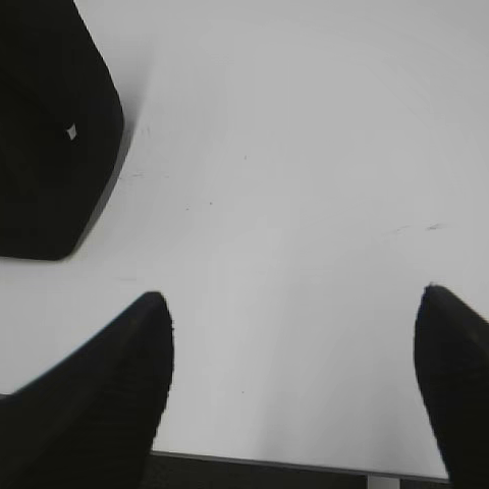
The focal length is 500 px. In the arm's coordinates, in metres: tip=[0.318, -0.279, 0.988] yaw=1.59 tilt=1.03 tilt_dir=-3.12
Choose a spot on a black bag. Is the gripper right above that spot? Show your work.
Black bag: at (47, 104)
Where the gripper would land: (291, 473)
Gap right in the picture ≈ -0.170 m
Gap up in the picture ≈ 0.222 m
Picture right, in the arm's axes = (cos(yaw), sin(yaw)) = (cos(1.59), sin(1.59)) = (-0.019, 1.000)
Picture up, in the arm's axes = (-sin(yaw), cos(yaw)) = (-1.000, -0.019)
Move = gap right × picture right + gap up × picture up = -0.170 × (-0.019, 1.000) + 0.222 × (-1.000, -0.019) = (-0.219, -0.174) m
New position = tip + move = (0.318, -0.279) + (-0.219, -0.174) = (0.099, -0.453) m
Distance to move = √((-0.219)² + (-0.174)²) = 0.280 m
Lined up (within 0.02 m)? 0.280 ≥ 0.02, so no
